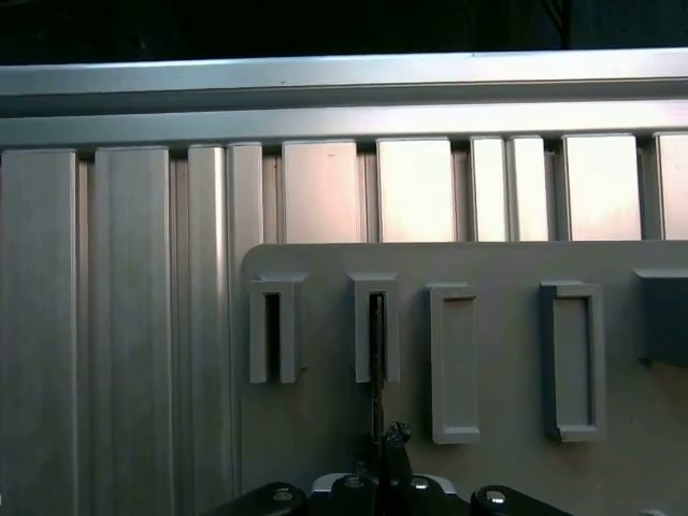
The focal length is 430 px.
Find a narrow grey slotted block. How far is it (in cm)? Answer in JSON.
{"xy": [574, 407], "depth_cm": 16.0}
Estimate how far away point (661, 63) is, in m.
0.180
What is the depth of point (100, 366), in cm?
17.4
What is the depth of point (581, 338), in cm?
16.1
